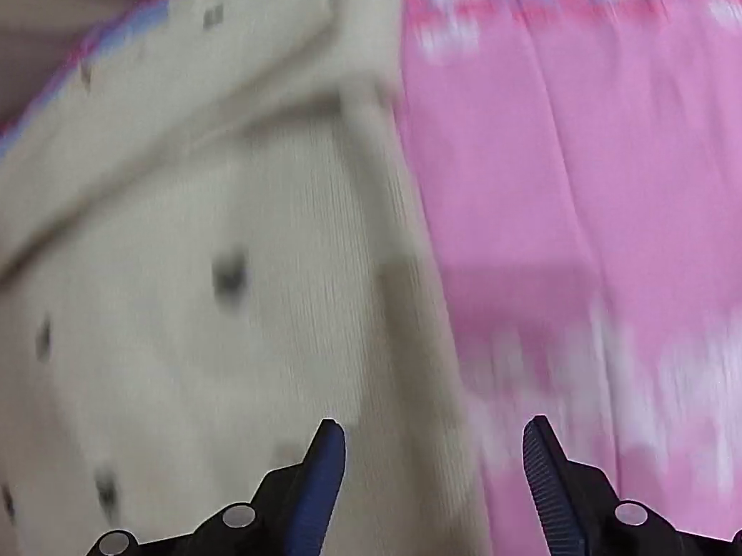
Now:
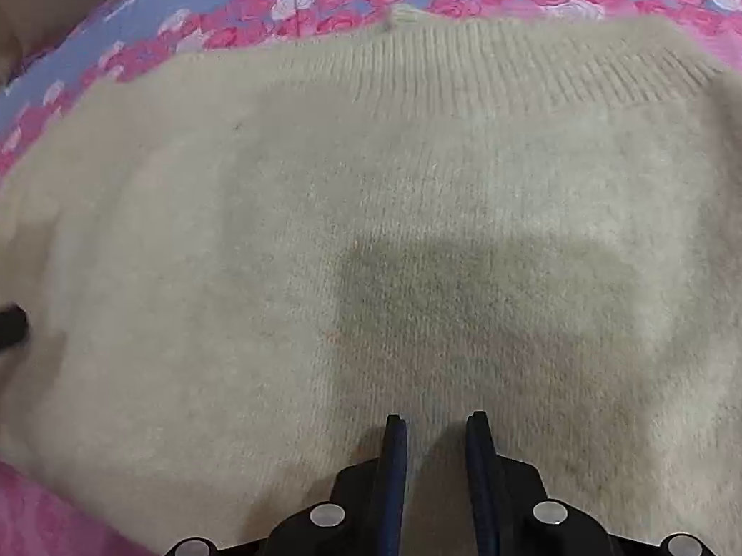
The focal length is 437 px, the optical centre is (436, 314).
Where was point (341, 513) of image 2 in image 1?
on the gripper
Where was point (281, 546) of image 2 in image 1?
on the gripper
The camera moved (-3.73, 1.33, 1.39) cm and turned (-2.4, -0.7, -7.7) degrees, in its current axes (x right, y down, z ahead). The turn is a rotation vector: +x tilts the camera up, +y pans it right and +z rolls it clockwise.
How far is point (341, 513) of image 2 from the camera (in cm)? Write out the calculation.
Match in image 1: it moves with the camera, so can't triangulate
Estimated depth: about 8.0 cm
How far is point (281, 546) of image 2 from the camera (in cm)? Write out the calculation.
Match in image 1: it moves with the camera, so can't triangulate
Estimated depth: about 6.9 cm
